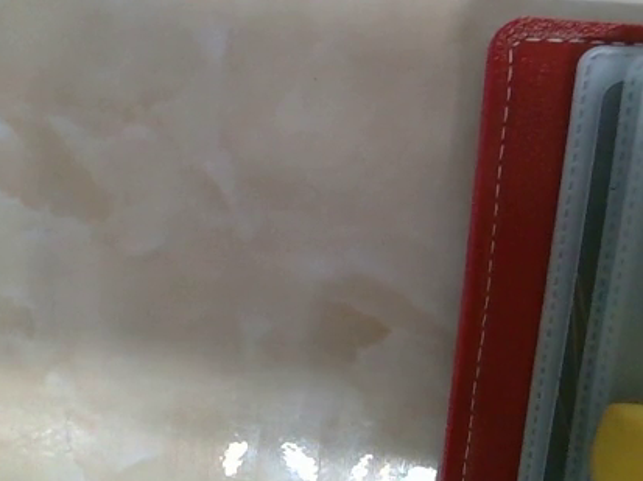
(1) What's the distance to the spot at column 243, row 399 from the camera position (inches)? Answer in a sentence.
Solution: The range from the camera to the spot at column 243, row 399 is 4.5 in.
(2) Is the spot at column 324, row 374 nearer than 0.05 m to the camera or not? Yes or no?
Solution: no
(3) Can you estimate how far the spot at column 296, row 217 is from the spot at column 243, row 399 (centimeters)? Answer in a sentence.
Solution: Measured point to point, the spot at column 243, row 399 and the spot at column 296, row 217 are 3.6 cm apart.
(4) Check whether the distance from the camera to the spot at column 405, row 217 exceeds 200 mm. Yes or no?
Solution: no
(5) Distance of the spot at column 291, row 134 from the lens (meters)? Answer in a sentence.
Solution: The z-distance from the camera to the spot at column 291, row 134 is 0.106 m.
